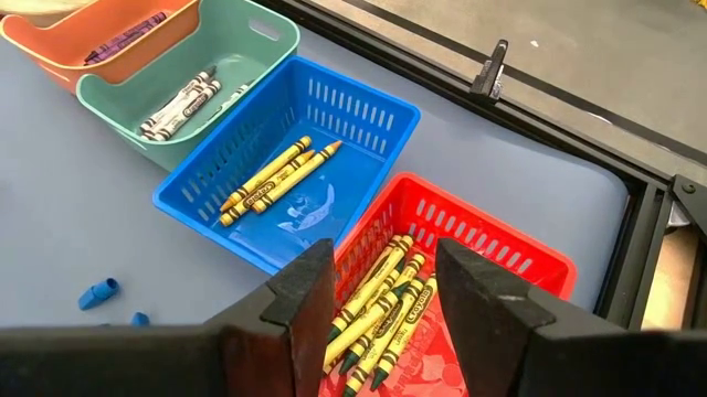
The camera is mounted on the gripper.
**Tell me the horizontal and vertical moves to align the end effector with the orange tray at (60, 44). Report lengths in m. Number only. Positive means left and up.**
0.266, 0.071

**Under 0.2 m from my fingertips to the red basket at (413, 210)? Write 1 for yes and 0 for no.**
1

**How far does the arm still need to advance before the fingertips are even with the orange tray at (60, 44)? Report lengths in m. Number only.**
0.242

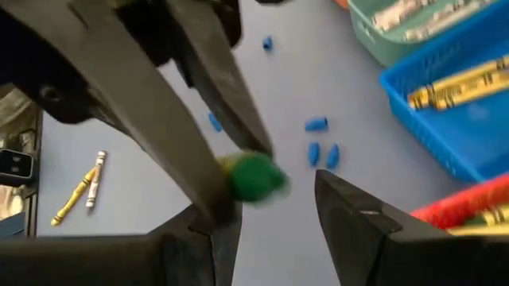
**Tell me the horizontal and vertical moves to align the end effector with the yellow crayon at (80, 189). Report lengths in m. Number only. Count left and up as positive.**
0.252, -0.132

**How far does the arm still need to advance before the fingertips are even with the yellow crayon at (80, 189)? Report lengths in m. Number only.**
0.215

